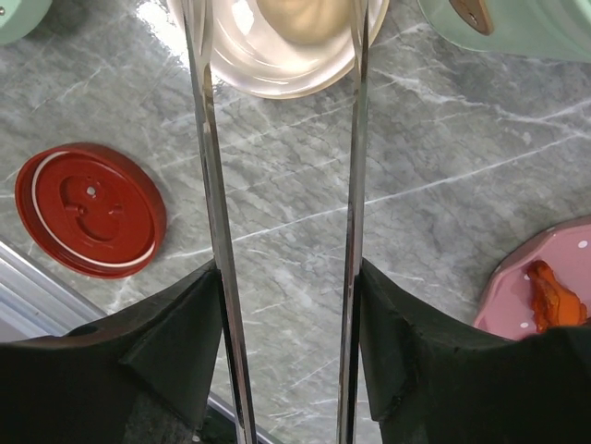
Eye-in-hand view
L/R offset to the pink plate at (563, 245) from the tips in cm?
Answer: right 20.0
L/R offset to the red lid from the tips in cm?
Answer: left 17.1
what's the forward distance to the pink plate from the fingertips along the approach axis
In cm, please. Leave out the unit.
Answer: 7.8
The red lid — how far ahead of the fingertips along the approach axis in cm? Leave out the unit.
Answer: 11.6
